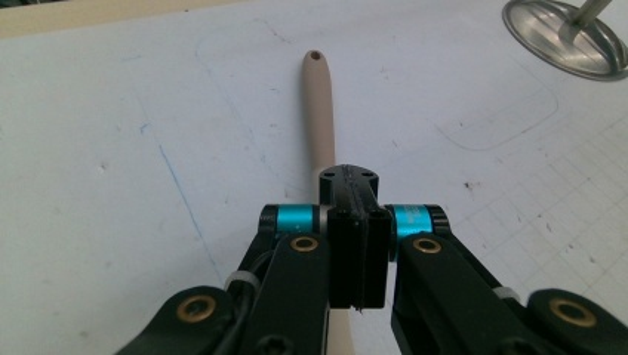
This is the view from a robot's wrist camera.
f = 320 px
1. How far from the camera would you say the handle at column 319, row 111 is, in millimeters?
220 mm
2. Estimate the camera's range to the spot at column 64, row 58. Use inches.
8.6 in
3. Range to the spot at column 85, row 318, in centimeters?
13.9 cm
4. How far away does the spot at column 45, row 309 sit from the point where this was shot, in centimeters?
13.8 cm
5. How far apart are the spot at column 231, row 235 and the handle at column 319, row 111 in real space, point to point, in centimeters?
10.2 cm
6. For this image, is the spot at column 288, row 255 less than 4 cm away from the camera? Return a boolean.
false
